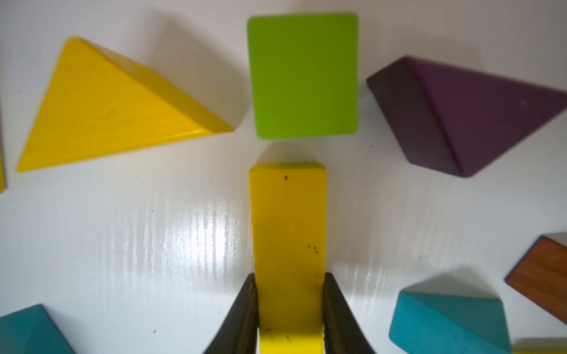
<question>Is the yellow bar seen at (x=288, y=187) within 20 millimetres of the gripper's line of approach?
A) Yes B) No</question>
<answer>B</answer>
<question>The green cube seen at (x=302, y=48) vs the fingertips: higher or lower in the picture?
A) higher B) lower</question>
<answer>A</answer>
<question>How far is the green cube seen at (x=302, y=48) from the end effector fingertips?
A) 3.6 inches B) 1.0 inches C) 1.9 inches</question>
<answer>A</answer>
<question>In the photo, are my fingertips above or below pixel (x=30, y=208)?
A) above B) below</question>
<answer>B</answer>
